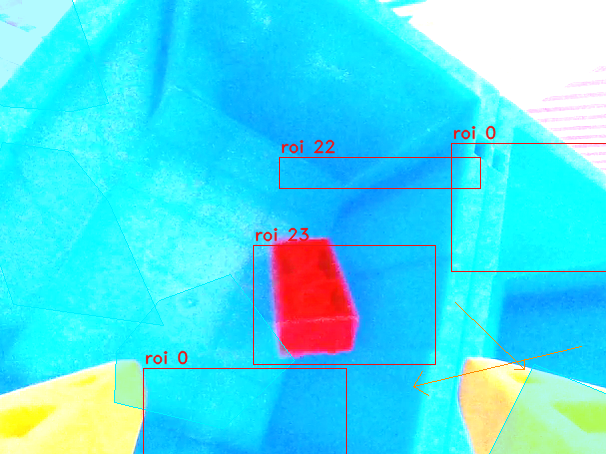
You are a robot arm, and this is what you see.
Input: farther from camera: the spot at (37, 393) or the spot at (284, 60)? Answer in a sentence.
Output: The spot at (284, 60) is the farther one.
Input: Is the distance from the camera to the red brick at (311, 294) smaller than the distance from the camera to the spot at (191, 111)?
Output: yep
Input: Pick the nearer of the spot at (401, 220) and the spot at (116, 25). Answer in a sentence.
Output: The spot at (116, 25) is closest.
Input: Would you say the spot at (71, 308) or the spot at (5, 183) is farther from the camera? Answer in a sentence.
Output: The spot at (71, 308) is farther.
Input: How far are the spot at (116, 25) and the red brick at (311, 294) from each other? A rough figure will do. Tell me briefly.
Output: Estimated: 0.12 m.
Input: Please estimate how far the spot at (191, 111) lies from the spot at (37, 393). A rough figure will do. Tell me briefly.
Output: Roughly 0.18 m in a straight line.
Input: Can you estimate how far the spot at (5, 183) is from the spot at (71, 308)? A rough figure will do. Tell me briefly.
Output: Straight line: 0.10 m.
